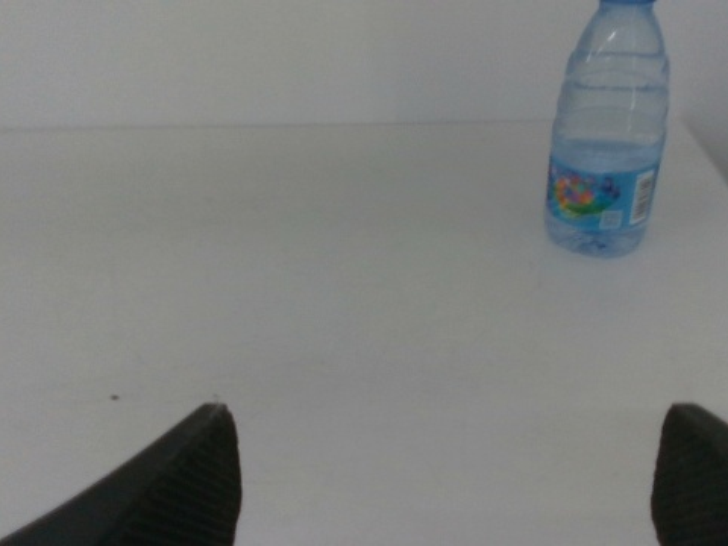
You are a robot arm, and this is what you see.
the bottle distance from fingertips: 31 centimetres
